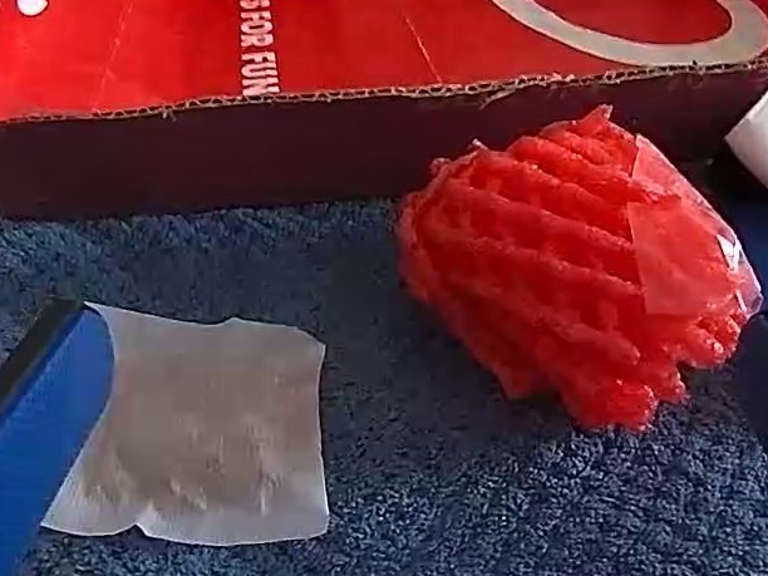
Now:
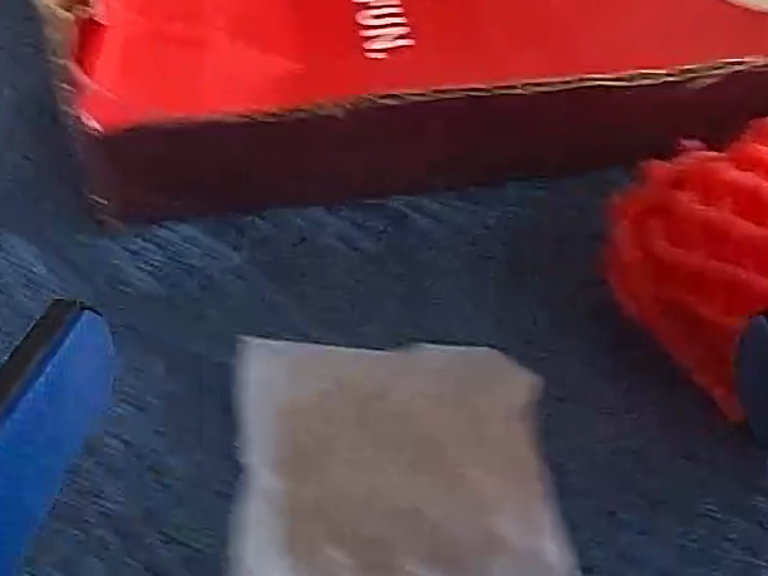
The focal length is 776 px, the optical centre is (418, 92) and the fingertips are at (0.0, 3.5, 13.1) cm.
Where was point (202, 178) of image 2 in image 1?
[66, 175]
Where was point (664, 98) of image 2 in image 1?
[467, 111]
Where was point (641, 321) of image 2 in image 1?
[433, 306]
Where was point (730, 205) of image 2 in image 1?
[498, 186]
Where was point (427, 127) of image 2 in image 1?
[249, 133]
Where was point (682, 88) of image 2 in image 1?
[482, 101]
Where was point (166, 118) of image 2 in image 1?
[34, 114]
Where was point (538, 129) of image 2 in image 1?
[353, 141]
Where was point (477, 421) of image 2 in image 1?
[267, 380]
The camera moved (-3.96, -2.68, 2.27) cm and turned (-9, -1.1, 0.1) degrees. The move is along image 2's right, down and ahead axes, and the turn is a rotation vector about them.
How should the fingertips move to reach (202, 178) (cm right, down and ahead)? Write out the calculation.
Match in image 1: (66, 175)
Lens distortion: large, but it has little effect on this depth
Without the rotation = (66, 175) rotated by (9, 1.1, -0.1) degrees = (85, 53)
Shift in y = 53 − 178 = -125 px
Pixels from centre = 53 − 92 = -39 px
Depth = (focal length × move down − pixels from centre × move ahead) / shift = (776 × (-2.68) − (-39) × 2.27) / (-125) = (-2079.68 − (-88.53)) / (-125) = -1991.15 / (-125) = 15.9 cm
Right of the camera ≈ -4.6 cm
Down from the camera ≈ 1.8 cm
Offset = (right, down, depth) − fingertips = (-4.6, 1.8, 15.9) − (0.0, 3.5, 13.1) = (-4.6, -1.7, 2.8) cm
Between the fingers? no
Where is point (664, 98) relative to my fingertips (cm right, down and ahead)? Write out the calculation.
Match in image 1: (467, 111)
Lens distortion: small
Without the rotation = (467, 111) rotated by (9, 1.1, -0.1) degrees = (482, -12)
Shift in x = 482 − 664 = -182 px
Pixels from centre = 482 − 418 = 64 px
Depth = (focal length × move right − pixels from centre × move ahead) / shift = (776 × (-3.96) − 64 × 2.27) / (-182) = (-3072.96 − 145.28) / (-182) = -3218.24 / (-182) = 17.7 cm
Right of the camera ≈ 5.8 cm
Down from the camera ≈ 0.1 cm
Offset = (right, down, depth) − fingertips = (5.8, 0.1, 17.7) − (0.0, 3.5, 13.1) = (5.8, -3.4, 4.6) cm
Between the fingers? no
